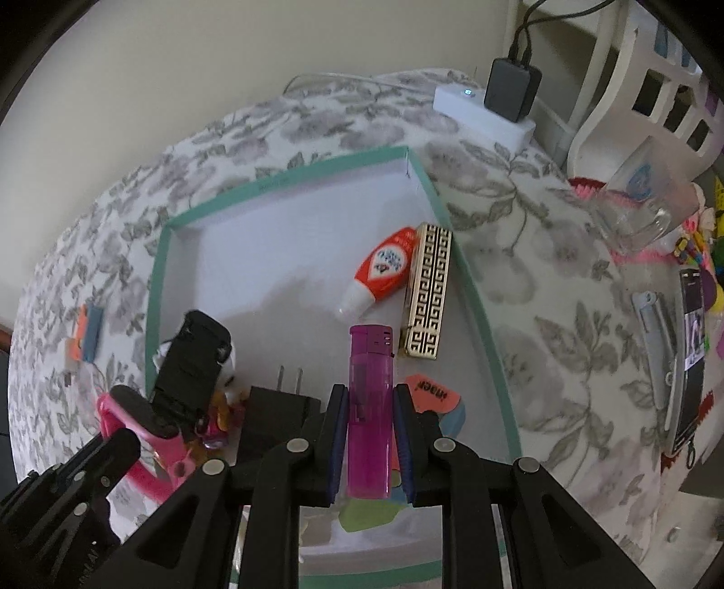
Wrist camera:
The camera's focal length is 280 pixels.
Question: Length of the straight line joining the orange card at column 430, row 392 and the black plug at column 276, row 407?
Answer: ~8.4 centimeters

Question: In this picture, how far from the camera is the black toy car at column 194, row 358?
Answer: ~12.7 centimeters

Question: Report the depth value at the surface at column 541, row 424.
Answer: ~15.1 centimeters

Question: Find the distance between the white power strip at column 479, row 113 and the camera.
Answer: ~22.0 centimeters

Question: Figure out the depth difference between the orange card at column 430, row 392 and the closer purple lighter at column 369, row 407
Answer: ~2.4 centimeters

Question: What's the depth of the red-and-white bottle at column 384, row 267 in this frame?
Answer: ~17.0 centimeters

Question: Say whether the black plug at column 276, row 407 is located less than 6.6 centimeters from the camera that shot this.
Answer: no

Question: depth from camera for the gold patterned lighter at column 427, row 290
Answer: ~15.8 centimeters

